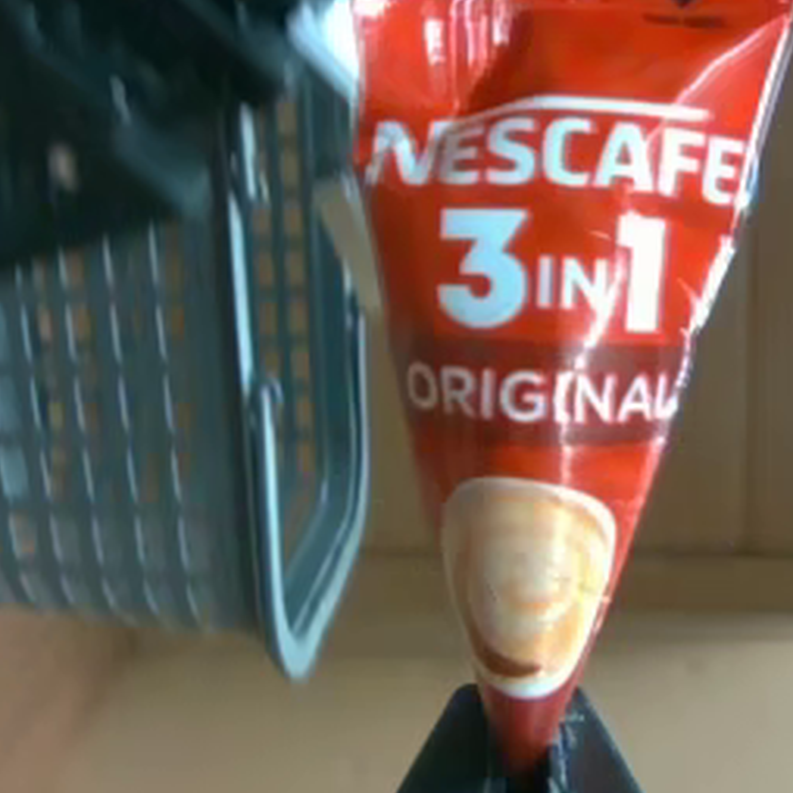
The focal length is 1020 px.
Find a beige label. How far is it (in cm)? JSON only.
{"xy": [529, 535], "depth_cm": 7.4}
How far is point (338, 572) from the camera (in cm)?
64.9
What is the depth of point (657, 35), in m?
0.07
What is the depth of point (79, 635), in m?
0.88
